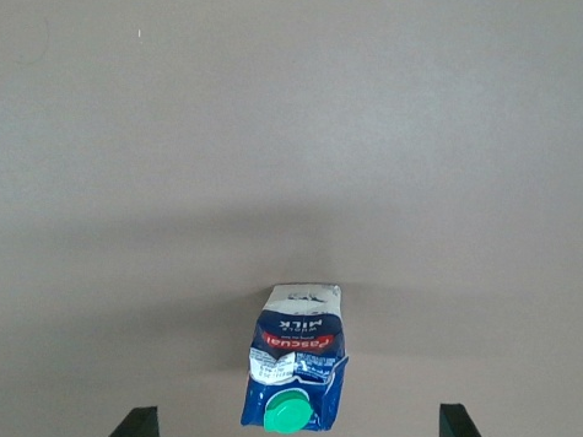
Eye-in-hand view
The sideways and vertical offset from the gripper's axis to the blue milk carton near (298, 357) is 1.1cm to the left and 4.9cm down.
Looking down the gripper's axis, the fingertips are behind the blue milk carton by 18.4cm.
